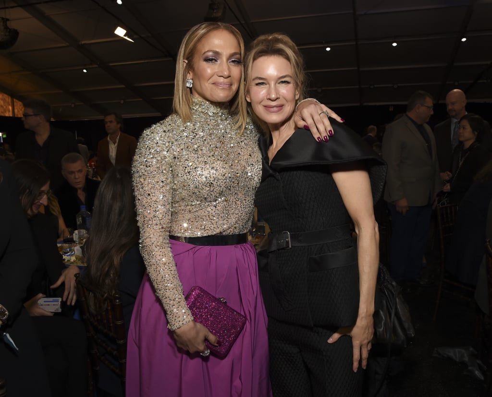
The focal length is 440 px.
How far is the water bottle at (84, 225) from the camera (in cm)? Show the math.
Edge pixels: (84, 205), (81, 246)
True size ≈ 33.2 cm
Size in pixels = √((84 - 81)² + (246 - 205)²) = 41 px
Depth = focal length × true size / size in pixels = 440 × 33.2 / 41 = 356.3 cm
